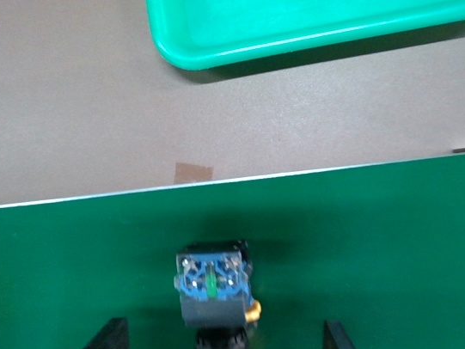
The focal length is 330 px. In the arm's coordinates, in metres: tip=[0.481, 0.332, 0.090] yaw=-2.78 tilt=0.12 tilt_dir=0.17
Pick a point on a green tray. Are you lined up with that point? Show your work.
Green tray: at (198, 33)
Spot straight below the gripper: (228, 328)
Gap right in the image: about -0.035 m
Gap up in the image: about 0.179 m
Image right, in the arm's axes = (cos(yaw), sin(yaw)) = (cos(-2.78), sin(-2.78)) = (-0.935, -0.354)
Image up, in the arm's axes = (-sin(yaw), cos(yaw)) = (0.354, -0.935)
Move = gap right * image right + gap up * image up = -0.035 * (-0.935, -0.354) + 0.179 * (0.354, -0.935) = (0.096, -0.155) m
New position = tip + move = (0.481, 0.332) + (0.096, -0.155) = (0.577, 0.177) m
Length of the move = sqrt(0.096^2 + (-0.155)^2) = 0.182 m
Lined up (within 0.02 m)? 0.182 >= 0.02, so no
